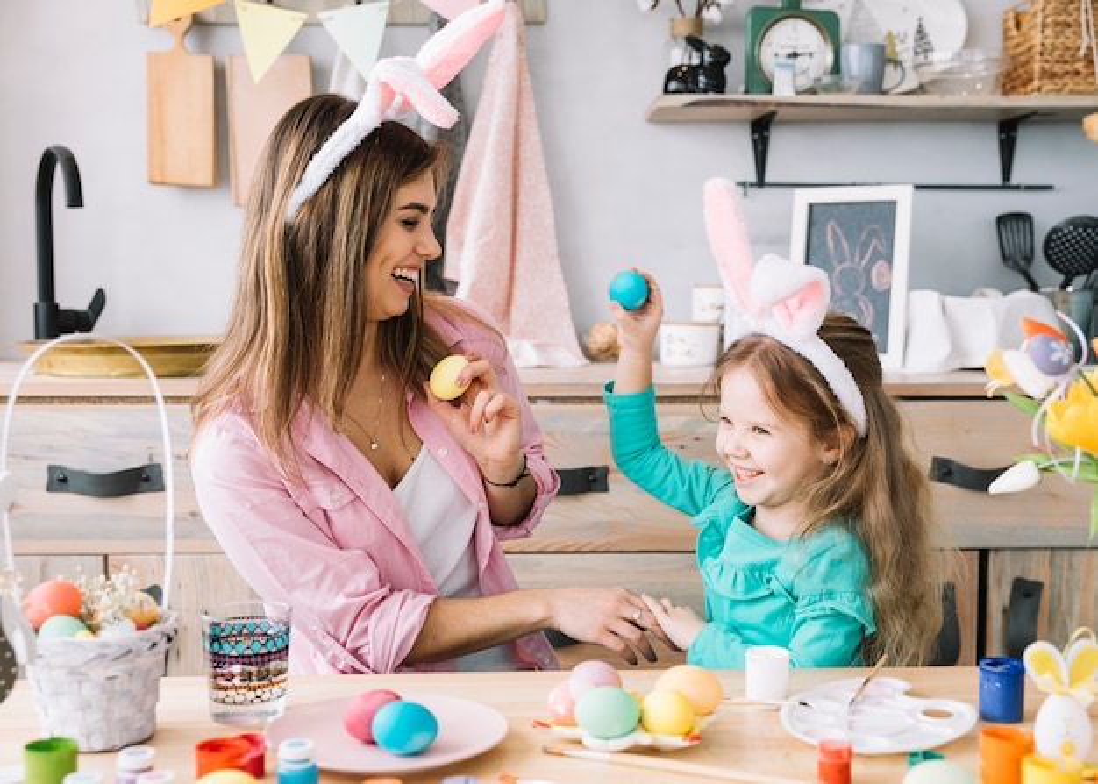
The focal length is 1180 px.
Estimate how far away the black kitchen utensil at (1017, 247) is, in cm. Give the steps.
Opposite edges: (1022, 212), (1030, 290)
Physical size ≈ 18.0 cm
Size in pixels = √((1030 - 1022)² + (290 - 212)²) = 78 px
Depth = focal length × physical size / size in pixels = 1180 × 18.0 / 78 = 272.3 cm
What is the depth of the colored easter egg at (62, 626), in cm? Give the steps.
Opposite edges: (37, 630), (88, 628)
Physical size ≈ 4.1 cm
Size in pixels = √((88 - 37)² + (630 - 628)²) = 51 px
Depth = focal length × physical size / size in pixels = 1180 × 4.1 / 51 = 94.9 cm
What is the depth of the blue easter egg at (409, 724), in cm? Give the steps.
Opposite edges: (370, 727), (439, 727)
Physical size ≈ 5.4 cm
Size in pixels = 439 - 370 = 69 px
Depth = focal length × physical size / size in pixels = 1180 × 5.4 / 69 = 92.3 cm
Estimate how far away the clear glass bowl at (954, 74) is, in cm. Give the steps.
Opposite edges: (916, 71), (1001, 71)
Physical size ≈ 18.2 cm
Size in pixels = 1001 - 916 = 85 px
Depth = focal length × physical size / size in pixels = 1180 × 18.2 / 85 = 252.7 cm
